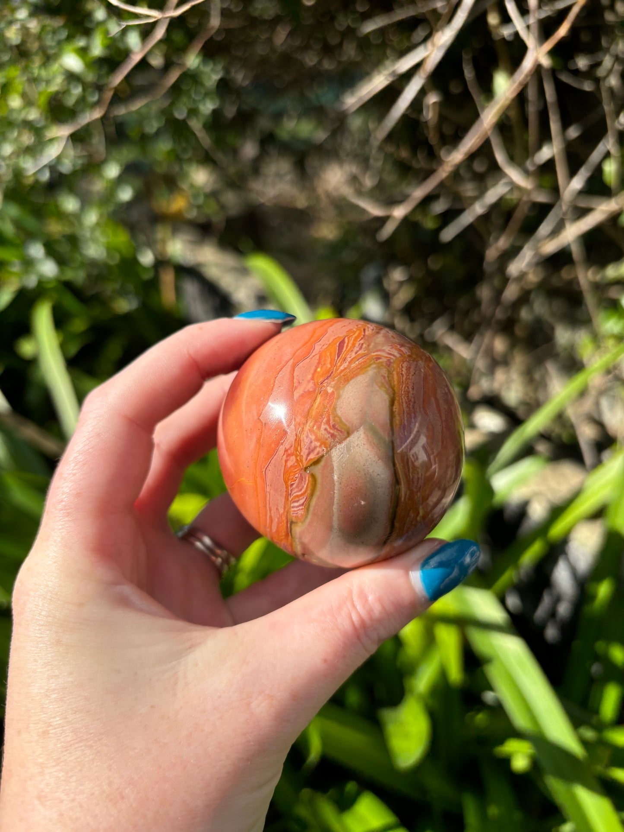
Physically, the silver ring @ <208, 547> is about 2.0cm in length.
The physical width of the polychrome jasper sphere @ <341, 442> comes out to 5.7cm.
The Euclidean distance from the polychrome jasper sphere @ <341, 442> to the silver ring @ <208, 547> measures 8.6cm.
